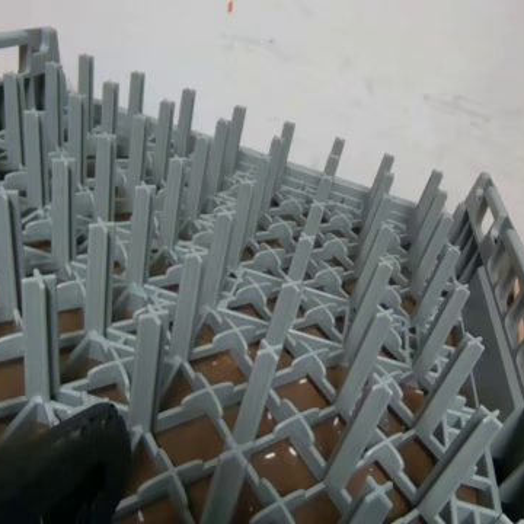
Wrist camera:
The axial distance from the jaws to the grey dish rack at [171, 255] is 0.268 meters.
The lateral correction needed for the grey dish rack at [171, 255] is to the left.
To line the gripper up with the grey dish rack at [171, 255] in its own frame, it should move 0.129 meters to the left and 0.088 meters down.
